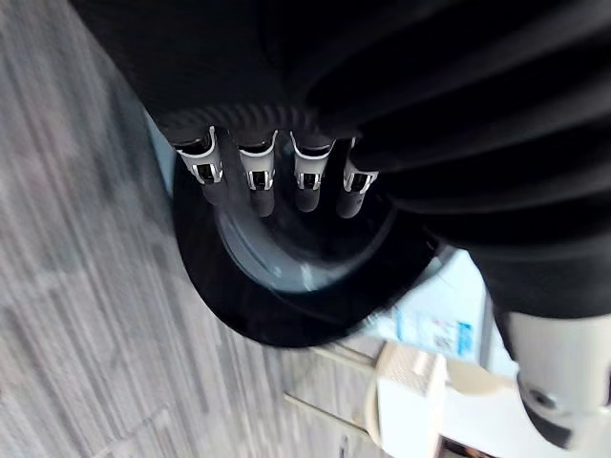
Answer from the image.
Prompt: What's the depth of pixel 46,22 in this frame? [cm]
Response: 46.3 cm

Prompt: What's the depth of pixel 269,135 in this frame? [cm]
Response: 11.0 cm

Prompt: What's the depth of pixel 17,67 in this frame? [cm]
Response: 44.7 cm

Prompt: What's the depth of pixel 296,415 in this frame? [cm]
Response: 133.4 cm

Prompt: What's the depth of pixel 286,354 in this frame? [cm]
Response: 119.0 cm

